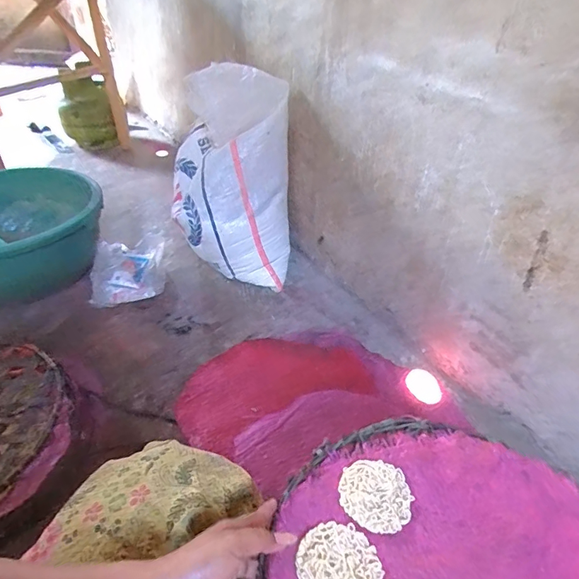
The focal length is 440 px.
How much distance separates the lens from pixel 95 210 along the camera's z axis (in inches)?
40.21

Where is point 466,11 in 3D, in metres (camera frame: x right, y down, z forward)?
(0.246, -0.387, 0.612)

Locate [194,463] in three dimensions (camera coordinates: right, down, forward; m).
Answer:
(-0.106, 0.194, 0.490)

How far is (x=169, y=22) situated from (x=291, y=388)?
1548 millimetres

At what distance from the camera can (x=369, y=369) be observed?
885 mm

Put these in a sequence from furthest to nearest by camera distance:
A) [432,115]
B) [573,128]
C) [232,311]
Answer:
[232,311], [432,115], [573,128]

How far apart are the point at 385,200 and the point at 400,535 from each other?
2.039 feet

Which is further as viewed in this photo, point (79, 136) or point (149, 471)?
point (79, 136)

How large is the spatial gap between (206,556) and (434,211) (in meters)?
0.639

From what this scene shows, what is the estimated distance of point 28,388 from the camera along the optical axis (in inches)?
28.01

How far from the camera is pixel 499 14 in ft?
1.895

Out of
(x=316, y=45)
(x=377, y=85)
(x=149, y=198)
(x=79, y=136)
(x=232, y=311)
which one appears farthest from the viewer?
(x=79, y=136)

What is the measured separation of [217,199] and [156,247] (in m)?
0.246

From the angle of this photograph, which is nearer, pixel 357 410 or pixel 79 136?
pixel 357 410

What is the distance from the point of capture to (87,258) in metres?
1.018

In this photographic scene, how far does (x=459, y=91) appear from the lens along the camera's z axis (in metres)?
0.662

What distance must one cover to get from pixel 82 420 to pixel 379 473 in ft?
1.771

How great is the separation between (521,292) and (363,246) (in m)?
0.392

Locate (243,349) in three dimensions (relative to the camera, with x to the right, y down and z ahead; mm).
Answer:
(-99, 127, 941)

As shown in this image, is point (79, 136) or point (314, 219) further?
point (79, 136)

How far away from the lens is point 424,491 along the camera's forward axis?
47.7 cm

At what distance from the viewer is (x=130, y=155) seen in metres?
1.753

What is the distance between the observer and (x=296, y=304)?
3.490ft
